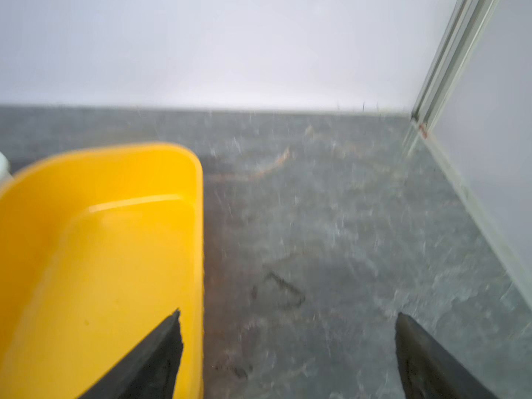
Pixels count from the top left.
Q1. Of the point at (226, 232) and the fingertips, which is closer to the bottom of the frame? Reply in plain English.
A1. The fingertips are nearer the bottom of the frame than the point at (226, 232).

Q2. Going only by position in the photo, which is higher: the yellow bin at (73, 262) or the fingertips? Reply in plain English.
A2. In the photo, the yellow bin at (73, 262) appears higher than the fingertips.

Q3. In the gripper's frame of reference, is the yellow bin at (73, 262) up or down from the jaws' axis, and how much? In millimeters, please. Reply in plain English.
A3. The up/down move of the end effector in its own frame that lines it up with the yellow bin at (73, 262) is 75 millimeters down.

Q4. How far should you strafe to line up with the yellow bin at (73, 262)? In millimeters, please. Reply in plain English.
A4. The side offset from the fingertips to the yellow bin at (73, 262) works out to 198 millimeters to the left.

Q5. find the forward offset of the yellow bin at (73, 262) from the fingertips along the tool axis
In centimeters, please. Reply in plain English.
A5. The along-axis distance from the fingertips to the yellow bin at (73, 262) works out to 11.7 centimeters.

